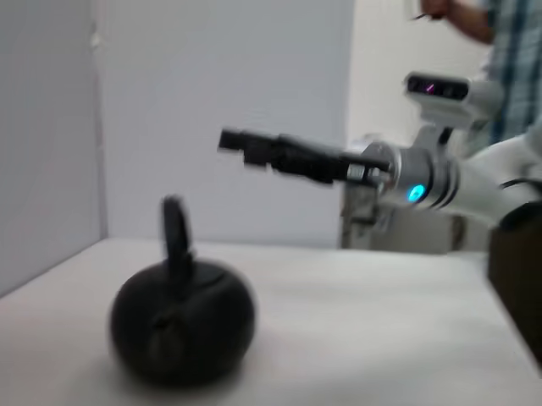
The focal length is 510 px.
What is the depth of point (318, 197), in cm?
81.1
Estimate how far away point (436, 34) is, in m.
2.441
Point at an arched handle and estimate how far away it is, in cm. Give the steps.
Position in the image: (179, 261)
Edge pixels: (172, 196), (182, 282)
Size in pixels = √((182 - 172)² + (282 - 196)²) = 87 px
True size ≈ 7.2 cm
Depth = focal length × true size / size in pixels = 510 × 7.2 / 87 = 42.2 cm
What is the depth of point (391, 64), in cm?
250.6
